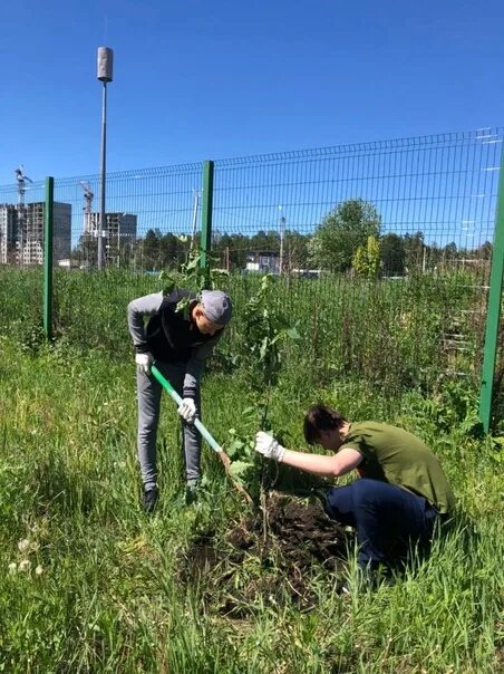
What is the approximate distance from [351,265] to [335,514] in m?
3.24

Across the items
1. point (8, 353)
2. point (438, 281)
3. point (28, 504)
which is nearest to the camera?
point (28, 504)

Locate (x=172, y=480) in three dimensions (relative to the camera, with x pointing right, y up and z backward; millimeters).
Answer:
(-472, -849, -3775)

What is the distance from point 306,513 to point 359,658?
0.97 meters

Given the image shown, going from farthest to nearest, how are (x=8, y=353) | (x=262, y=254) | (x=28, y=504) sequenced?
(x=8, y=353)
(x=262, y=254)
(x=28, y=504)

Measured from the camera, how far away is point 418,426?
4.87 meters

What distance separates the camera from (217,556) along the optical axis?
2969 mm

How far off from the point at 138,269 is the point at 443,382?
411 centimetres

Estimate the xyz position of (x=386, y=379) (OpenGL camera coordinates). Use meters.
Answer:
(1.15, -0.37, -5.44)

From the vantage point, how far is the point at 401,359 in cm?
539

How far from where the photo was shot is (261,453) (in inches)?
122

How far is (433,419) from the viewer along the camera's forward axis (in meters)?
4.92

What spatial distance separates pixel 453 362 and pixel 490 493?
5.18 ft

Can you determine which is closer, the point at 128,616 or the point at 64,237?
the point at 128,616

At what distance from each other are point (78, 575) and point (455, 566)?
1631 millimetres

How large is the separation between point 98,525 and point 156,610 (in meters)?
1.00

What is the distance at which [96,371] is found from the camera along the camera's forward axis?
269 inches

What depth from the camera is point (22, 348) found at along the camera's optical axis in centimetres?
824

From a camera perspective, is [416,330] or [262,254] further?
[262,254]

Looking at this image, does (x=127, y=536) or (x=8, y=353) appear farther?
(x=8, y=353)

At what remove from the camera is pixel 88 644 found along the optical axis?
2227 millimetres

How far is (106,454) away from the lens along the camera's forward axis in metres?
4.16

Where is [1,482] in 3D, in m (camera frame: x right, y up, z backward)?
(-1.31, -0.76, -3.32)
